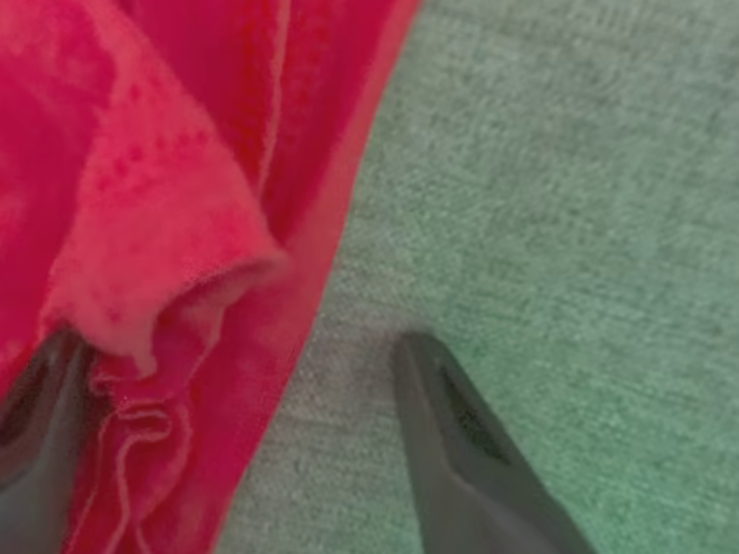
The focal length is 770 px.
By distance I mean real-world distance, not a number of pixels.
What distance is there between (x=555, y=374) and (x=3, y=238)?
6.7cm

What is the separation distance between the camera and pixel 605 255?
0.092 meters

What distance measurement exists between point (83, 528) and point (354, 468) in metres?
0.035

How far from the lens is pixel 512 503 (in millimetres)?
77

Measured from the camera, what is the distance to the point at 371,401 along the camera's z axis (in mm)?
95

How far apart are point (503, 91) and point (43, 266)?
0.186ft

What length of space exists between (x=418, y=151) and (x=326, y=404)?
1.26 inches

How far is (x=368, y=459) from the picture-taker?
96 millimetres

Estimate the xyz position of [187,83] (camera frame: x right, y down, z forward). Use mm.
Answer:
(-20, -22, 84)

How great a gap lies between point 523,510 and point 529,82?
4.5 centimetres

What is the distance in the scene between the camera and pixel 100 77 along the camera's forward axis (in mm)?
82

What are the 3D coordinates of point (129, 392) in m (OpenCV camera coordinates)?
(-0.028, 0.013, 0.088)

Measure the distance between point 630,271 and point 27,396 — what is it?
7.0 centimetres

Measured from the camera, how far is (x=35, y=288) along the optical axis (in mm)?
89

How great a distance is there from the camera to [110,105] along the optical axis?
0.080 m

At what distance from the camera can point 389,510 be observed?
9.8 centimetres

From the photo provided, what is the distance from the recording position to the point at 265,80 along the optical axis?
8.4 centimetres

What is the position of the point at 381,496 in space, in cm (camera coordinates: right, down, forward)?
(0.1, 2.7, 9.8)
